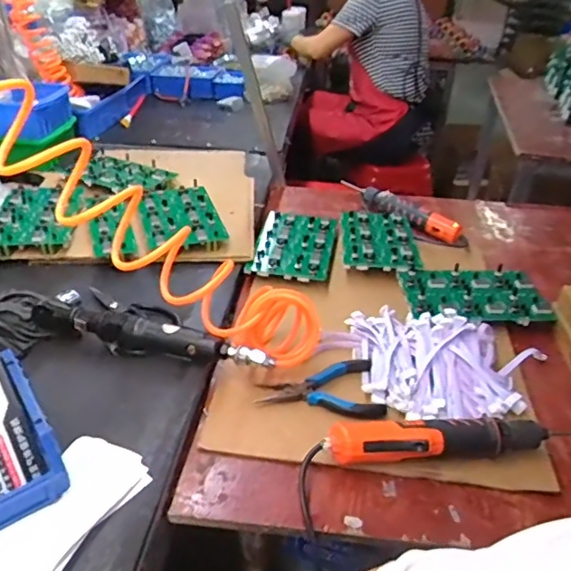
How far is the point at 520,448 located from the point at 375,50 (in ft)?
6.992

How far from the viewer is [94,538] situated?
476 millimetres

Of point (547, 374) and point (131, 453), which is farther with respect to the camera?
point (547, 374)

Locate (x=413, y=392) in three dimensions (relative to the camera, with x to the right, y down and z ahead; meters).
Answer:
(0.157, 0.130, 0.654)

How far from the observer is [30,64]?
1.308 metres

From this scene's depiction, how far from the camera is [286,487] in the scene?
1.836ft

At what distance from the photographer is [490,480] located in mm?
577

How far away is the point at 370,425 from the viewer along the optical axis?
571 millimetres

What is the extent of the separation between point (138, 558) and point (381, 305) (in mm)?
507

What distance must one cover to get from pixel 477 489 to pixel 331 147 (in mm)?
2125

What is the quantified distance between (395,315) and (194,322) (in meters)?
0.300

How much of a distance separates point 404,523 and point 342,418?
0.448 ft

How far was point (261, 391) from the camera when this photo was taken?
65.1 centimetres

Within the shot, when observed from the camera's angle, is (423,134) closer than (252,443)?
No

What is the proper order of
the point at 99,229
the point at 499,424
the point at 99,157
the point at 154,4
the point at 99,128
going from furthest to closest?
1. the point at 154,4
2. the point at 99,128
3. the point at 99,157
4. the point at 99,229
5. the point at 499,424

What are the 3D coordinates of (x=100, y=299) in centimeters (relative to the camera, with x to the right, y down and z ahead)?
(-26.4, 1.9, 76.8)

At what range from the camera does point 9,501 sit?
46.9cm

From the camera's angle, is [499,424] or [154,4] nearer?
[499,424]

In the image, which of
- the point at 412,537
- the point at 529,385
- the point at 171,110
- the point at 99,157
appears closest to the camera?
the point at 412,537

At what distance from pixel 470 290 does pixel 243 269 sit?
1.213 feet

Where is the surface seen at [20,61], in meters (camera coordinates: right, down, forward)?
(-0.648, -0.549, 1.299)

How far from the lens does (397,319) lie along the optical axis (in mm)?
796

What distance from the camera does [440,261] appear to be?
1.044 metres
